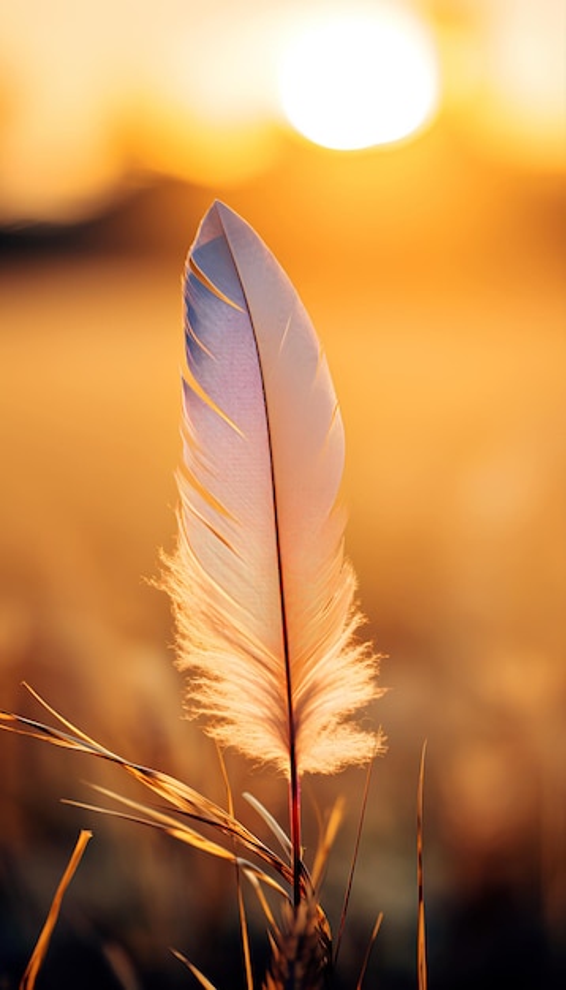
Let's figure out how wide the feather shaft @ [264, 521] is.
1: 0.073m 2: 0.033m 3: 0.015m 4: 0.007m
Answer: 2: 0.033m
longest dimension the feather shaft @ [264, 521]
1: 0.272m 2: 0.135m 3: 0.033m 4: 0.067m
Answer: 2: 0.135m
Say the depth of the feather shaft @ [264, 521].
1: 0.098m 2: 0.158m 3: 0.411m 4: 0.255m
Answer: 4: 0.255m
